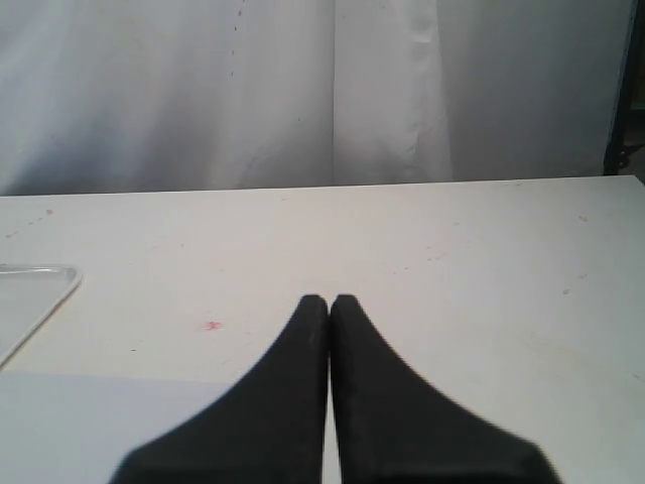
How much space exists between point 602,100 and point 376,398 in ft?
2.459

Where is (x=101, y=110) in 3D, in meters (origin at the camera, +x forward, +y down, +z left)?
(0.719, -0.158, 0.316)

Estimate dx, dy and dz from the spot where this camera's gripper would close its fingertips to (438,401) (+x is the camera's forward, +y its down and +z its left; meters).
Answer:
(-0.049, -0.008, -0.015)

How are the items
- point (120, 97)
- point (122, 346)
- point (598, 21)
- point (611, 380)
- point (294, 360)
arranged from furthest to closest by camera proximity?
point (120, 97) > point (598, 21) > point (122, 346) > point (611, 380) > point (294, 360)

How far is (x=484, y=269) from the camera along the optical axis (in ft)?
1.621

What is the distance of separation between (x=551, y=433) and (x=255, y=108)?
1.763 feet

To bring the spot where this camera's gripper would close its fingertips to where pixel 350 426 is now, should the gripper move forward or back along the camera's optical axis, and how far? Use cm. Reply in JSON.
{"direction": "back", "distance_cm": 5.5}

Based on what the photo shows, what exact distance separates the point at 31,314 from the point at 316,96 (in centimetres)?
43.1

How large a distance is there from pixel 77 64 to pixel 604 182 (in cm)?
71.9

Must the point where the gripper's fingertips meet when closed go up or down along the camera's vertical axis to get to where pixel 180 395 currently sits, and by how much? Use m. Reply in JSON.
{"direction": "down", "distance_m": 0.100}

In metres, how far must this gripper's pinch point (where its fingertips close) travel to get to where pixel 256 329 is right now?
0.332

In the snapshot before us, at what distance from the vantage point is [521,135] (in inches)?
28.02

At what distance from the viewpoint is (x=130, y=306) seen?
0.480 metres

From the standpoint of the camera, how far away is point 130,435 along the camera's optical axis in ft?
1.160

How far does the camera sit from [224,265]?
0.530 m

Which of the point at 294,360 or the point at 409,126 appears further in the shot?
the point at 409,126

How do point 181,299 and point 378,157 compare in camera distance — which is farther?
point 378,157

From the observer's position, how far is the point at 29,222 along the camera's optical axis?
64.3cm

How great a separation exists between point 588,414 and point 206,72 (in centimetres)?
59.0

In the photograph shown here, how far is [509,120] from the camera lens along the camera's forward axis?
0.702 meters

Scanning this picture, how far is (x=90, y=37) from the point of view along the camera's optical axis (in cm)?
67.3

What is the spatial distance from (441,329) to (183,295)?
0.808 ft

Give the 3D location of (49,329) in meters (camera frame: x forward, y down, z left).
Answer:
(0.458, 0.100, 0.248)

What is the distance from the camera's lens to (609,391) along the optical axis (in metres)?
0.360

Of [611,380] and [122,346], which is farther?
[122,346]

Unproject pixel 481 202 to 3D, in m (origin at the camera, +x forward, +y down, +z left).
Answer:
(0.615, -0.022, -0.197)

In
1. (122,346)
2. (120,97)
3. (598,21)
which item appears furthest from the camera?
(120,97)
